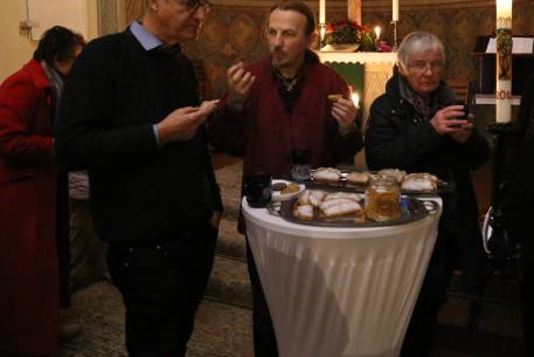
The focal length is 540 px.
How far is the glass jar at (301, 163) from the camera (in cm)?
191.5
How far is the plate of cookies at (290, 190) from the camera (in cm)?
178.7
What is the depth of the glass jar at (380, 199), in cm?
151.7
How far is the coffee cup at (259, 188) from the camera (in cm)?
168.5
